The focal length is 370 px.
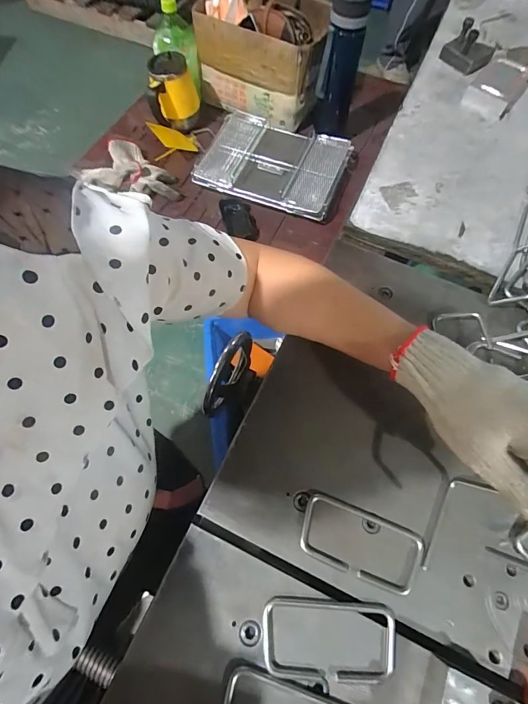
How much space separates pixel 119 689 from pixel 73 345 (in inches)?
10.09

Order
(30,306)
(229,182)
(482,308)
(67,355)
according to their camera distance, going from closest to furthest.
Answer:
(30,306)
(67,355)
(482,308)
(229,182)

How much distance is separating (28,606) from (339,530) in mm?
234

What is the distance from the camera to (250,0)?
0.894 m

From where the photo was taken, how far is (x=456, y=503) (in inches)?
13.18

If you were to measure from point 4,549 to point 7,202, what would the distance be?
200 millimetres

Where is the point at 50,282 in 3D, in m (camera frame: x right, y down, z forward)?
(-0.125, -0.041, 0.215)

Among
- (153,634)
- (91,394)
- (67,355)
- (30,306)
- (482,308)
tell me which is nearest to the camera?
(30,306)

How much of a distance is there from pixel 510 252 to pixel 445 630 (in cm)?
42.2

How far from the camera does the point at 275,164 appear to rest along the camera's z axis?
2.760 feet

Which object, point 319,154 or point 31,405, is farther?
point 319,154

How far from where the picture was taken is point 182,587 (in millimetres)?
306

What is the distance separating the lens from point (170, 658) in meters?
0.285

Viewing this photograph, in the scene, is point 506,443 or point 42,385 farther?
point 506,443

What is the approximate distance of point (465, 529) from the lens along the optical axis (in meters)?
0.329

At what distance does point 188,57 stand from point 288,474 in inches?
40.21

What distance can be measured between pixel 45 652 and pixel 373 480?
27.5 cm

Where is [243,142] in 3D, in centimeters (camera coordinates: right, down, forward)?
(-5.0, -49.7, 87.3)

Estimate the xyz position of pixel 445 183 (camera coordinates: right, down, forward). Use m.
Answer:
(0.254, -0.236, 0.514)

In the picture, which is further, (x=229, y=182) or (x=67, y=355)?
(x=229, y=182)

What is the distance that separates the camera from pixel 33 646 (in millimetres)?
227

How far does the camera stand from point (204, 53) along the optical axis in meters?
0.888

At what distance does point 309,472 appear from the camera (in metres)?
0.348
